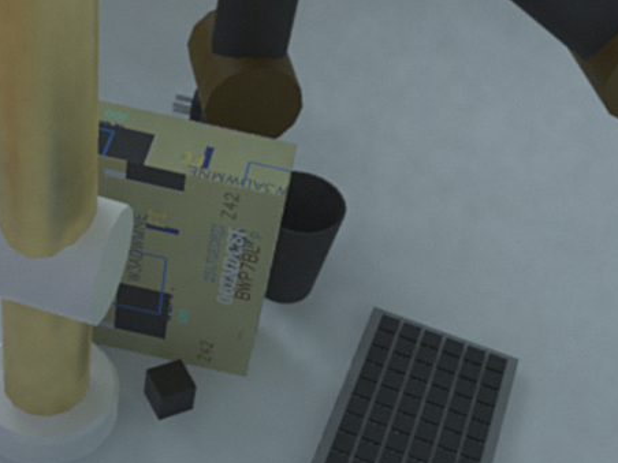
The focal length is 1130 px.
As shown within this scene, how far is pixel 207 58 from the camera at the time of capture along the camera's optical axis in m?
0.94

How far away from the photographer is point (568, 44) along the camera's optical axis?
2.937 ft

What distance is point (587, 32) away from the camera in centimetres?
87.5

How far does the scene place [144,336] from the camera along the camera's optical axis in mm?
892

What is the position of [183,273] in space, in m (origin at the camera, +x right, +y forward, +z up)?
(-0.093, 0.836, -0.031)

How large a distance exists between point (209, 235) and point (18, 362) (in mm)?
159

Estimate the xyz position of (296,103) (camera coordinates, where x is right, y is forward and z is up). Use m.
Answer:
(-0.011, 0.944, 0.107)

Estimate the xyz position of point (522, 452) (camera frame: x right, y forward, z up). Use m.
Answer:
(0.171, 0.904, -0.177)

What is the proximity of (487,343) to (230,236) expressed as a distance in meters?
0.29

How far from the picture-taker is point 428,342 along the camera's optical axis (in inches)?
37.31

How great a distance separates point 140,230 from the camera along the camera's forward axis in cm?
81.2

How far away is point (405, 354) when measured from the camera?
0.93m

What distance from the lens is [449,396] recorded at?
913 mm

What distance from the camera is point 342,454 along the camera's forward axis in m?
0.85
